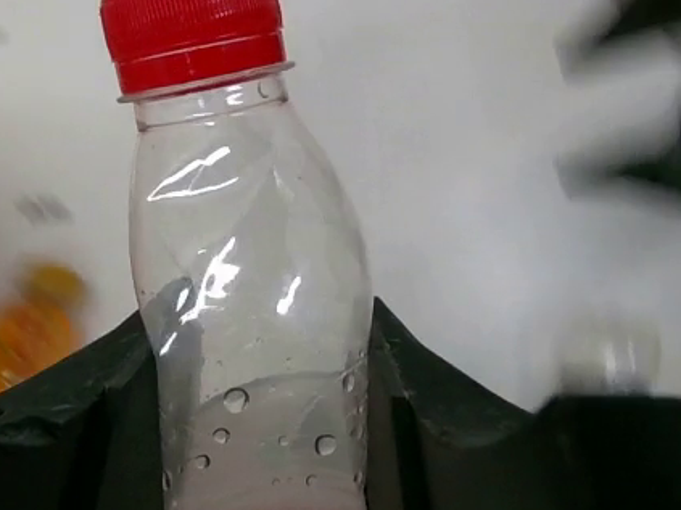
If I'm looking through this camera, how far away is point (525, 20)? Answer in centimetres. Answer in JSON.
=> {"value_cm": 54}
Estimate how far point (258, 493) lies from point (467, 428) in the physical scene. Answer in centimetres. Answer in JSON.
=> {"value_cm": 4}
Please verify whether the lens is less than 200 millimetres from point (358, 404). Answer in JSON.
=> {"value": true}
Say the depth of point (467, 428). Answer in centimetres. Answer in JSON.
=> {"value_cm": 7}
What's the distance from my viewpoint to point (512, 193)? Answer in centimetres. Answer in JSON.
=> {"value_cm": 49}
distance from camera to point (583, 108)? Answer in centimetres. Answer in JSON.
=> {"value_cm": 53}
